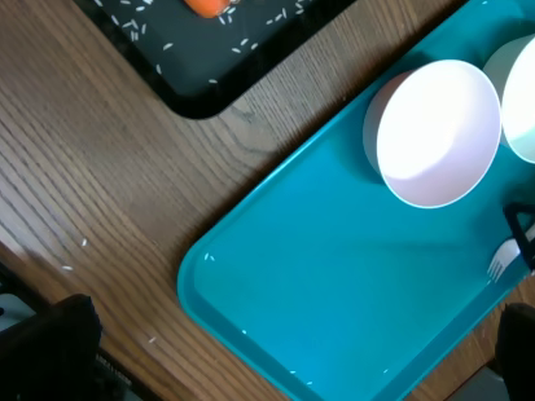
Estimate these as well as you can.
Measured at the fingertips, my distance to the white cup at column 432, row 122 is thirty-one centimetres.
